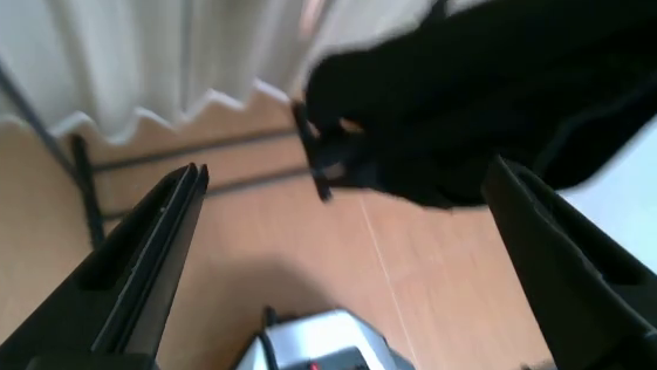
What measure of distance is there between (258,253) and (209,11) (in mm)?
746

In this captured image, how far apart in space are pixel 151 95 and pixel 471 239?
1327 mm

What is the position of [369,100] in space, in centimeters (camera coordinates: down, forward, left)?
(-11.1, 50.0, -5.2)

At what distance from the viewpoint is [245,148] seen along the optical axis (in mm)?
1368

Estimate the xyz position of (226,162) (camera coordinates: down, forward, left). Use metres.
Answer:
(-0.081, 1.326, 0.358)

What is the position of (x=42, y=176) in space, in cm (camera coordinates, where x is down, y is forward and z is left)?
(-2.7, 111.4, 86.2)

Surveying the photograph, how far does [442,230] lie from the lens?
156.9 centimetres

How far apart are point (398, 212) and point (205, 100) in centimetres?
84.1

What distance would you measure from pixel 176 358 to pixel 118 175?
59.4cm

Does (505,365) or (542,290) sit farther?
(505,365)

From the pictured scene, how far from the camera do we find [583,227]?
6.31 inches

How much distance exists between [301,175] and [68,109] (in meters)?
0.764

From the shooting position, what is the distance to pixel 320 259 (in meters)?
1.346

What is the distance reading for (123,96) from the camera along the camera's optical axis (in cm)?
111.6

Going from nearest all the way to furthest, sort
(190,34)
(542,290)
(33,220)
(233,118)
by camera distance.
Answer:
(542,290) < (190,34) < (33,220) < (233,118)

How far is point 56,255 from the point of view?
1069mm

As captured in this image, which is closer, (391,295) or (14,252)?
(14,252)

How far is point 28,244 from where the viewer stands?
1.053 meters

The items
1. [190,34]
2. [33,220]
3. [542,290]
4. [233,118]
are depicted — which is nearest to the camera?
[542,290]

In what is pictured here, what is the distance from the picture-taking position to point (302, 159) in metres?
1.430

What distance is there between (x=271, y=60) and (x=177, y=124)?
39.2 centimetres

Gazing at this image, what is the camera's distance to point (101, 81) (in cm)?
96.3

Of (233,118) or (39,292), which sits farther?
(233,118)
